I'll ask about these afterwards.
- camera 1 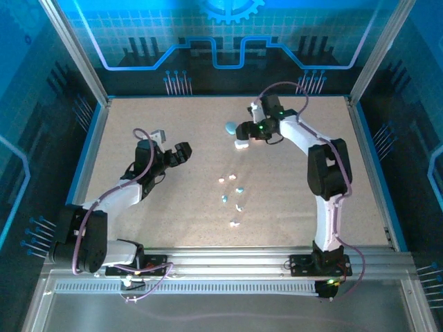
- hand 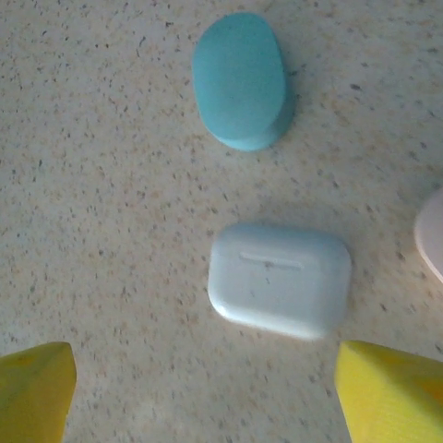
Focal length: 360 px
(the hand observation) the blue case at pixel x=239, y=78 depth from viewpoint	0.15 meters.
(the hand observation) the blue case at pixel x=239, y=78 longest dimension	0.06 meters.
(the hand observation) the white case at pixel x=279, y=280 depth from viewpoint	0.15 meters.
